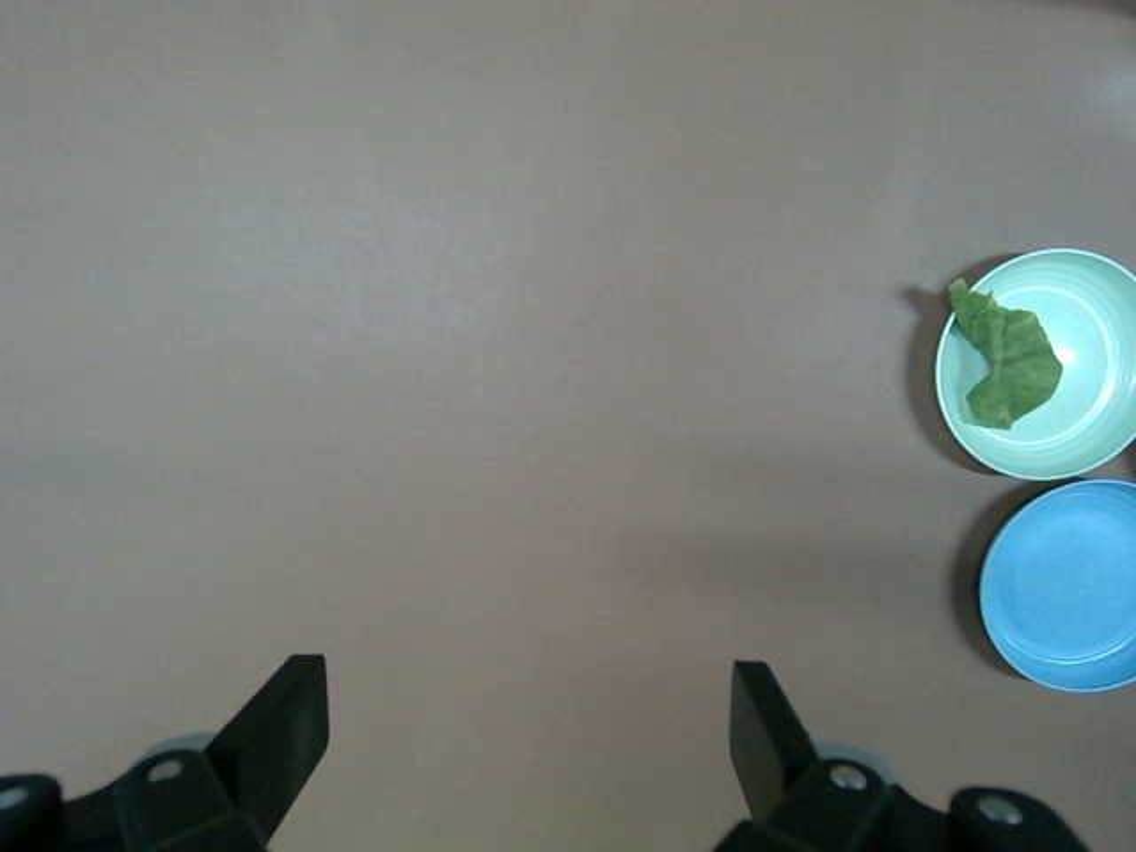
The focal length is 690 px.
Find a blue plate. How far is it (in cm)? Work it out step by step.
Pixel: (1058, 568)
Endpoints: (1057, 489), (1057, 687)
Size in the image = 687 - 489 = 198 px
Actual size: about 18.5 cm
Depth = focal length * actual size / size in the image = 690 * 18.5 / 198 = 64.5 cm
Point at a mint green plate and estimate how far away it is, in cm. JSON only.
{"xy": [1083, 293], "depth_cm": 59.2}
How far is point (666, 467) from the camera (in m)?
0.62
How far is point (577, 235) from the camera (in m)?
0.60
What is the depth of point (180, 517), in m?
0.63
